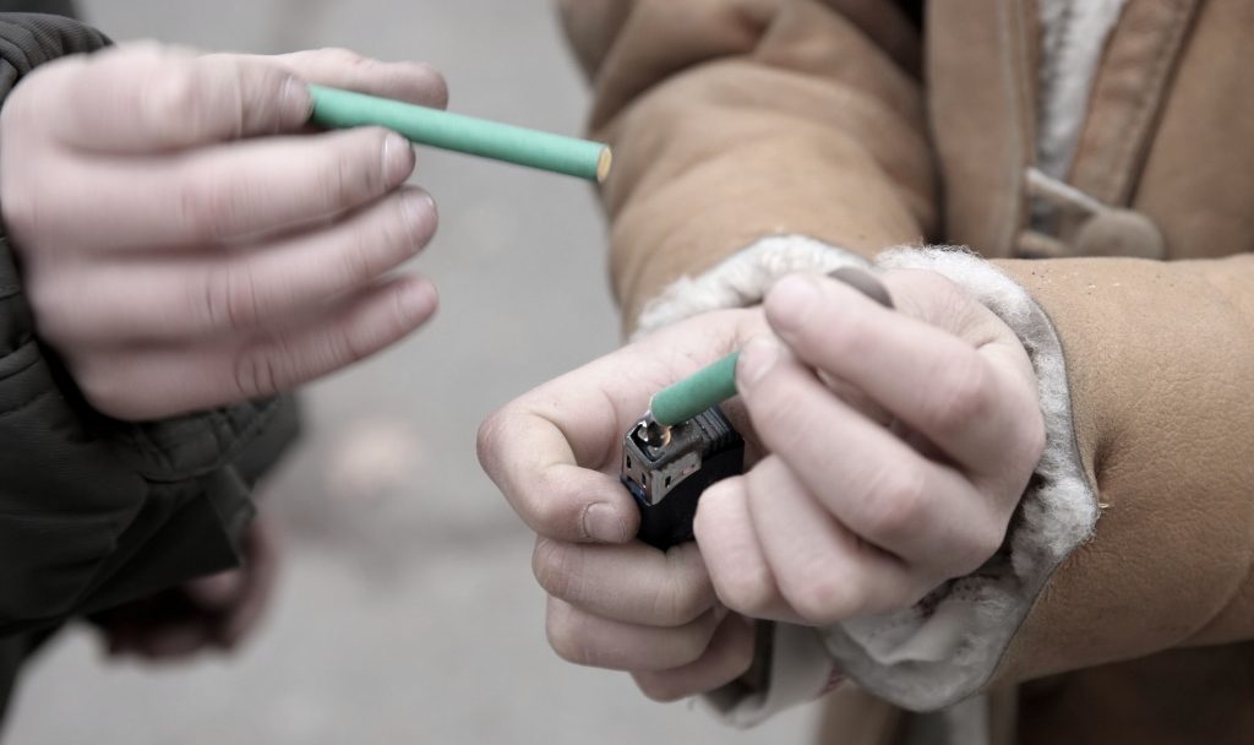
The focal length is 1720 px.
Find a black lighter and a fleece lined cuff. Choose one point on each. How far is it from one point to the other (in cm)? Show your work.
Black lighter: pixel (677, 471), depth ~ 39.1 cm
Fleece lined cuff: pixel (961, 604), depth ~ 40.2 cm
Difference across the image ~ 7.4 cm
Depth difference = 40.2 - 39.1 = 1.1 cm
Total distance = sqrt(difference across the image**2 + depth difference**2) = sqrt(7.4**2 + 1.1**2) = 7.5 cm
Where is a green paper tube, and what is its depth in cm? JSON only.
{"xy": [462, 134], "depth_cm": 37.1}
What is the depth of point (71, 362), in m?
0.383
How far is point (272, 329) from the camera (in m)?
0.375
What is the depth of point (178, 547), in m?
0.461
